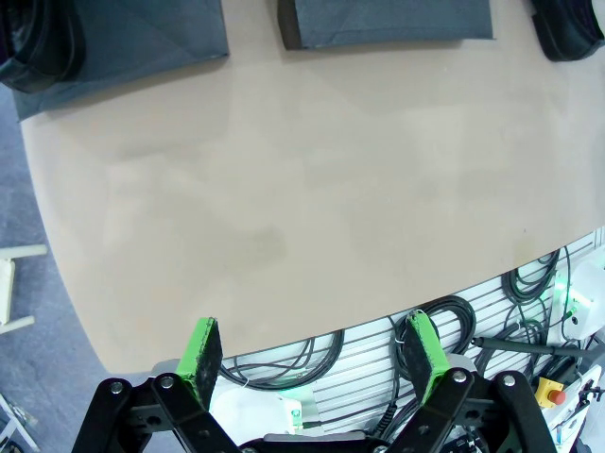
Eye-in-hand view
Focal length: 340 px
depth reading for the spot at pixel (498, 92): 14 inches.
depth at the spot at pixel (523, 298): 24 inches.
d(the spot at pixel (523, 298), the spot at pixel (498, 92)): 18 inches.
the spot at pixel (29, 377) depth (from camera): 49 inches.
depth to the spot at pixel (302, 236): 14 inches.
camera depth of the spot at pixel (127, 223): 13 inches.
